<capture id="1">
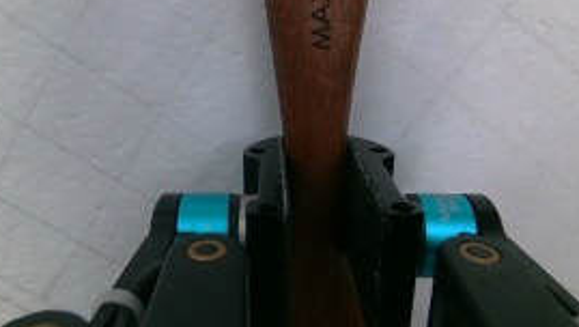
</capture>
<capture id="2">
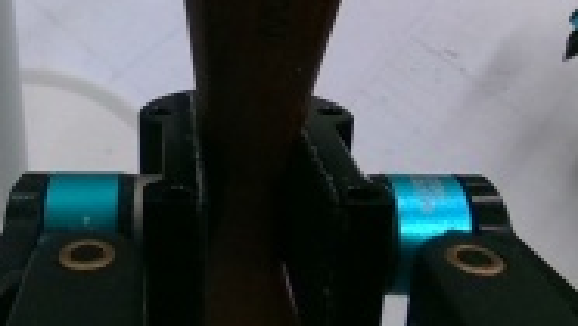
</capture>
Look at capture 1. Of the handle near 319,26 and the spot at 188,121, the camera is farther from the spot at 188,121.
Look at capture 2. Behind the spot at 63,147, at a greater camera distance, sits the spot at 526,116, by fourteen centimetres.
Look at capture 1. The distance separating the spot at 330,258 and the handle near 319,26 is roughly four centimetres.
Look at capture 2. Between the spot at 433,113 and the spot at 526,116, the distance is eight centimetres.
